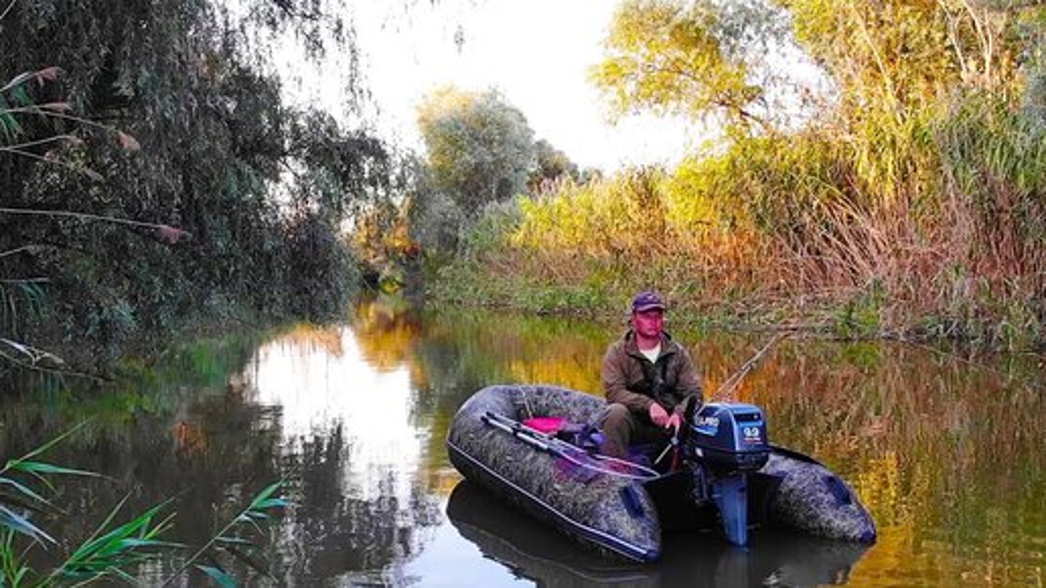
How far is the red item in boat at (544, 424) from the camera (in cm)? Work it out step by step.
Opposite edges: (522, 423), (564, 424)
Actual size ~ 29.8 cm
Size in the image = sqrt((564 - 522)**2 + (424 - 423)**2) = 42 px
Focal length ~ 1090 px
Depth = focal length * actual size / size in the image = 1090 * 29.8 / 42 = 773.4 cm
